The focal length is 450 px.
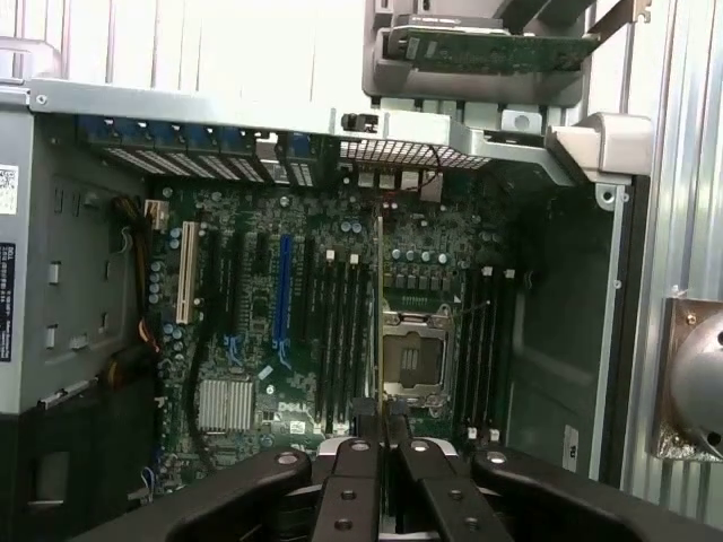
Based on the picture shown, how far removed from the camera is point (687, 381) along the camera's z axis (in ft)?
1.36

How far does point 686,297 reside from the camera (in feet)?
1.42

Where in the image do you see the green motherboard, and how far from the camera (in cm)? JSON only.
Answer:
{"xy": [250, 339], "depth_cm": 39.0}

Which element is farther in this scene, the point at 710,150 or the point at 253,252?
the point at 710,150

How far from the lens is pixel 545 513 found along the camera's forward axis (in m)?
0.09

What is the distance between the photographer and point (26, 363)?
0.24 metres

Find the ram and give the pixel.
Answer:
(379,315)

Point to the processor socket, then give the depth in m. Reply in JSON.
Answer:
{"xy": [412, 361], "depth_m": 0.396}

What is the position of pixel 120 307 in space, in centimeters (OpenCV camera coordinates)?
(-18.9, 2.5, 34.9)

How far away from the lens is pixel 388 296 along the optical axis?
1.295 ft

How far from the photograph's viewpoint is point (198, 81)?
39.6cm

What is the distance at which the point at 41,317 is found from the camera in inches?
10.00

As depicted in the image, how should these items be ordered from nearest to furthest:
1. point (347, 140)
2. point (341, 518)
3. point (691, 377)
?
point (341, 518) → point (347, 140) → point (691, 377)

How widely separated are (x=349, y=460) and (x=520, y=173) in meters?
0.25

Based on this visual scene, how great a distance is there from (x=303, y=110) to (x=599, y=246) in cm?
19.8

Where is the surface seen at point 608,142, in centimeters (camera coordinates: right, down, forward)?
(14.1, -7.6, 25.0)

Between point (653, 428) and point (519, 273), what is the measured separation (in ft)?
0.72

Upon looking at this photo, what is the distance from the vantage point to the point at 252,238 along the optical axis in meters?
0.39

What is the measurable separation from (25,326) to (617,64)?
524mm

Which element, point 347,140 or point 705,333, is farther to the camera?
point 705,333
